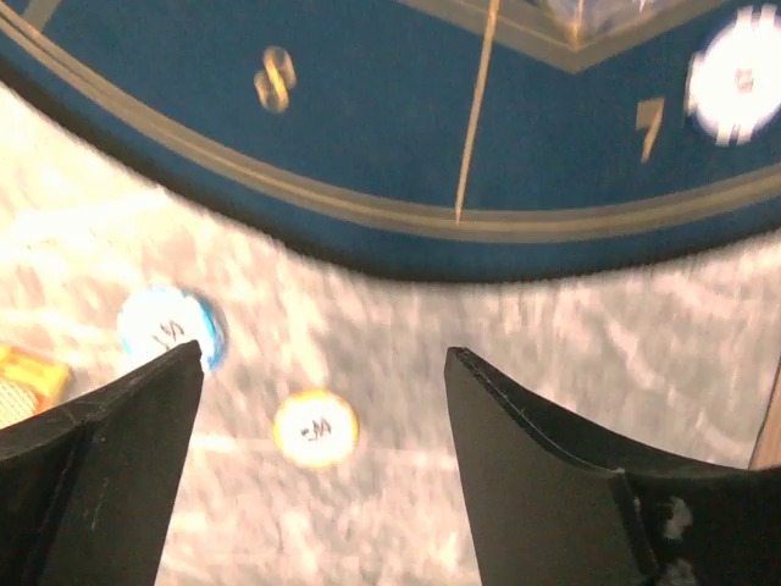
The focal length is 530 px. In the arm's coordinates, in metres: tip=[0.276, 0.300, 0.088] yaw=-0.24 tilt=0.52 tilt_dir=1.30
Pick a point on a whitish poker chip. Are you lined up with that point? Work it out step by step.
Whitish poker chip: pixel (743, 76)
Going straight down, the gripper lands at: (325, 270)
Error right in the image: about 0.155 m
Error up in the image: about 0.076 m
Image right, in the arm's axes = (cos(yaw), sin(yaw)) = (cos(-0.24), sin(-0.24)) = (0.971, -0.238)
Image up, in the arm's axes = (-sin(yaw), cos(yaw)) = (0.238, 0.971)
Move = error right * image right + error up * image up = 0.155 * (0.971, -0.238) + 0.076 * (0.238, 0.971) = (0.169, 0.037) m
New position = tip + move = (0.276, 0.300) + (0.169, 0.037) = (0.445, 0.337) m
Length of the move = sqrt(0.169^2 + 0.037^2) = 0.173 m
Lined up (within 0.02 m)? 0.173 >= 0.02, so no
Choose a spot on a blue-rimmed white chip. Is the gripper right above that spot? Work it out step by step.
Blue-rimmed white chip: pixel (169, 316)
Going straight down, the gripper lands at: (325, 270)
Error right in the image: about -0.065 m
Error up in the image: about -0.018 m
Image right, in the arm's axes = (cos(yaw), sin(yaw)) = (cos(-0.24), sin(-0.24)) = (0.971, -0.238)
Image up, in the arm's axes = (-sin(yaw), cos(yaw)) = (0.238, 0.971)
Move = error right * image right + error up * image up = -0.065 * (0.971, -0.238) + (-0.018) * (0.238, 0.971) = (-0.067, -0.002) m
New position = tip + move = (0.276, 0.300) + (-0.067, -0.002) = (0.209, 0.298) m
Length of the move = sqrt((-0.067)^2 + (-0.002)^2) = 0.067 m
Lined up (within 0.02 m)? 0.067 >= 0.02, so no
